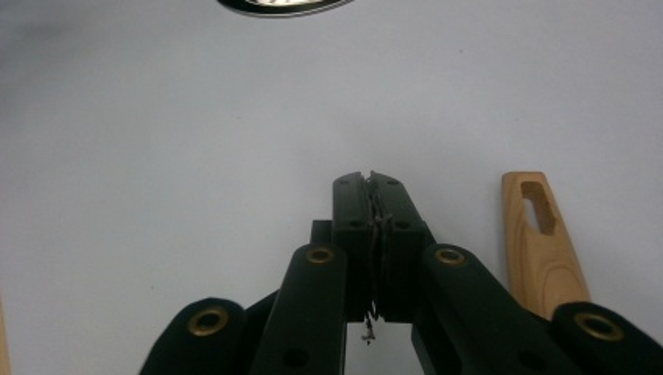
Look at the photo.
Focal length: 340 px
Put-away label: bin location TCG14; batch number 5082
1. Between the point at (x=302, y=294) and the point at (x=252, y=52), which is nearer the lens?
point at (x=302, y=294)
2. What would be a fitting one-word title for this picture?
Gripper
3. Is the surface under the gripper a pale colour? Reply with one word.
Yes
4. What is the distance between the camera and the slotted wooden handle at pixel (x=540, y=241)? I need it in cm. Number only.
11.4
5. What's the 3D distance the point at (x=260, y=25) to the point at (x=252, y=52)? I need it in cm. Number only.
2.6
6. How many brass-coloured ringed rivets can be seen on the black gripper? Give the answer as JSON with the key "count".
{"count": 4}
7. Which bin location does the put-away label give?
The label gives bin location TCG14.
